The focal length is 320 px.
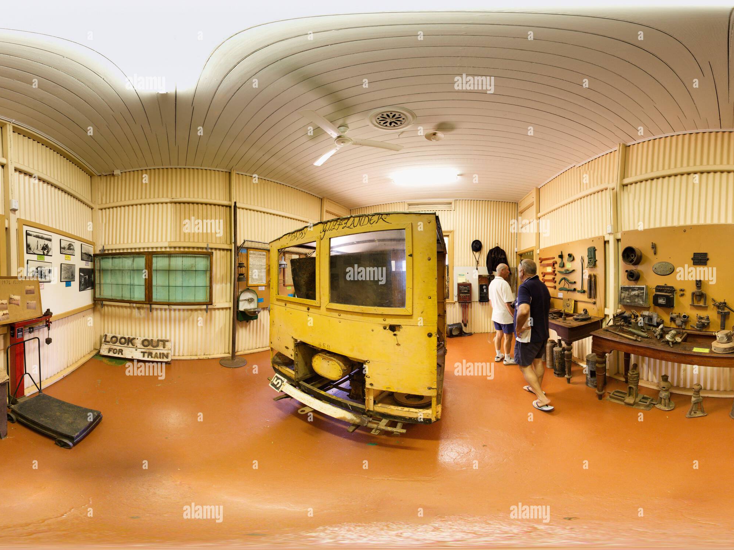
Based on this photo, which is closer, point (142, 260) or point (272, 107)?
point (272, 107)

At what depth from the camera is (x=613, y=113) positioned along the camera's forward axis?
4.27m

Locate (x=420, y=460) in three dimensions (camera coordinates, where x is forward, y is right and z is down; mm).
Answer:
(3013, 497, 1753)

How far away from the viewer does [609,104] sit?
13.3 ft

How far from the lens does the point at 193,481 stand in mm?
2706

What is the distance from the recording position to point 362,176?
707cm

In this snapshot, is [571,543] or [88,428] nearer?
[571,543]

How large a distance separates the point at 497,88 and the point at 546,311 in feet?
9.34

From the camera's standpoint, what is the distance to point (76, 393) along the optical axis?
4601 millimetres

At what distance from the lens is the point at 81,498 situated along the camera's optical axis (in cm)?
250

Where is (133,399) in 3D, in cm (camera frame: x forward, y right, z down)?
(441, -325, 173)

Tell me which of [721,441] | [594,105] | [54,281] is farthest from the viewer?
[54,281]

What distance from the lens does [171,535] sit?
2.12m

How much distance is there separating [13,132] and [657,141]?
9232 millimetres

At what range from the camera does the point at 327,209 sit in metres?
8.74

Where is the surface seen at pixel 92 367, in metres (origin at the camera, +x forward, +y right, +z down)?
(5.80, -5.01, 1.69)

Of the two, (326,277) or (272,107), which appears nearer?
(326,277)

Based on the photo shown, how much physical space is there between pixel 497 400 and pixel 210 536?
11.8 feet

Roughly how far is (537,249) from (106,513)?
812 centimetres

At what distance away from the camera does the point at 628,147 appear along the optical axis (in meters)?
5.11

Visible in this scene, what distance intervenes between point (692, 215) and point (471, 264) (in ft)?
15.7

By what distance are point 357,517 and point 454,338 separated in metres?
6.65

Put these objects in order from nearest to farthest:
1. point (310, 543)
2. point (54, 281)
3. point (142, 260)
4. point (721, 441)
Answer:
point (310, 543)
point (721, 441)
point (54, 281)
point (142, 260)
